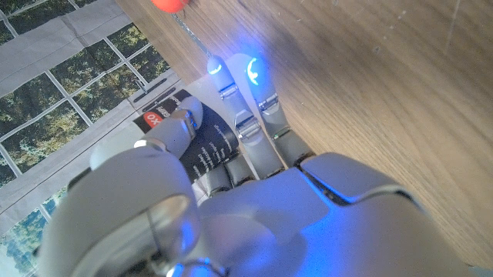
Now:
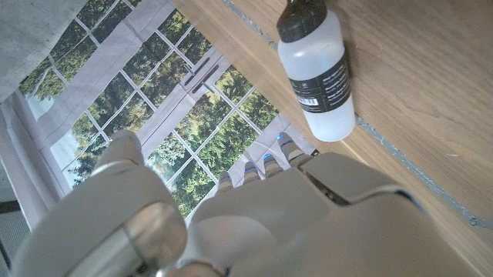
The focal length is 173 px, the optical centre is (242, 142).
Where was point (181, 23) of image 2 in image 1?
[137, 38]
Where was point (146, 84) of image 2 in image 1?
[82, 93]
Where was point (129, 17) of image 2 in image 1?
[70, 16]
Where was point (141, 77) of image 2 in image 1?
[76, 84]
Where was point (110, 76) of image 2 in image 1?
[28, 76]
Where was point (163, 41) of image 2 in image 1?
[113, 52]
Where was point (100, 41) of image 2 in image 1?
[20, 32]
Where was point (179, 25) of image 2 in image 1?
[134, 40]
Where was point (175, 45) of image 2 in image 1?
[127, 59]
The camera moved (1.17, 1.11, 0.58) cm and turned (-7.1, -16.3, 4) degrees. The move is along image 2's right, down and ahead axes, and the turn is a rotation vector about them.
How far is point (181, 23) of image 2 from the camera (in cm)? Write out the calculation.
Match in image 1: (137, 38)
Lens distortion: small, but non-square pixels can throw off triangulation
Depth by eye ≈ 65.3 cm
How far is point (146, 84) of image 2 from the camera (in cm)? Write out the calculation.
Match in image 1: (82, 93)
Lens distortion: small
Without the rotation = (82, 93) rotated by (7.1, 16.3, -4) degrees = (149, 89)
Shift in y = 89 - 84 = 5 px, too small to triangulate
Depth by eye ≈ 63.6 cm
